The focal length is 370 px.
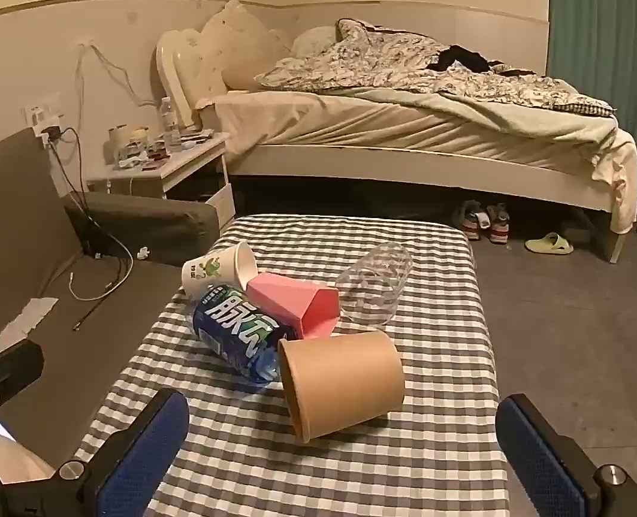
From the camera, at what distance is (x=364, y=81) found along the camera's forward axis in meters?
1.415

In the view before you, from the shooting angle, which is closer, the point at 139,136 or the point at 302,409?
the point at 302,409

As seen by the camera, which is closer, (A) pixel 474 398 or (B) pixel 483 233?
(A) pixel 474 398

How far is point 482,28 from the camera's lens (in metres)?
2.187

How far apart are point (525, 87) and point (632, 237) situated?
3.657 ft

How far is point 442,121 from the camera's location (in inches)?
51.43

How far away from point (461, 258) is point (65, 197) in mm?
1149

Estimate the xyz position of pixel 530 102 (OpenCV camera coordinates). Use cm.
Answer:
(82.5, -64.2, 120.6)

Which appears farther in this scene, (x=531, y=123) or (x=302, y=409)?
(x=531, y=123)

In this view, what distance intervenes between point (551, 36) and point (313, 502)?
3.172 meters

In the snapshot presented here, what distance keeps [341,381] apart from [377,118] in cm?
130.6

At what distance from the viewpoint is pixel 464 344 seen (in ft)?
1.225

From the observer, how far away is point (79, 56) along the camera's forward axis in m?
0.999

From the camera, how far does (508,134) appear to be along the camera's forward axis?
124.1 cm

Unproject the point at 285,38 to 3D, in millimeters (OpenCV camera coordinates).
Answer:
(-278, -1712, 2496)

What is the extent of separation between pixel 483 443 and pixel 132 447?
29.8 cm

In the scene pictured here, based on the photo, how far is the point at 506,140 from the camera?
1257 millimetres

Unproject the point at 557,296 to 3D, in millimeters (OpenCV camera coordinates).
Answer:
(911, 133, 1196)

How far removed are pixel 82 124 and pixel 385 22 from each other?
7.437ft

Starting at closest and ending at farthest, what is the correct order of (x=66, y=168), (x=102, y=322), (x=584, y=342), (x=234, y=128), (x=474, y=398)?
(x=474, y=398) < (x=102, y=322) < (x=584, y=342) < (x=66, y=168) < (x=234, y=128)

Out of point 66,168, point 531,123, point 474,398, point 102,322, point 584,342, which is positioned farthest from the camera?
point 531,123

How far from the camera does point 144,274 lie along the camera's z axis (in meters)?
0.894

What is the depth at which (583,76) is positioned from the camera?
2100 millimetres
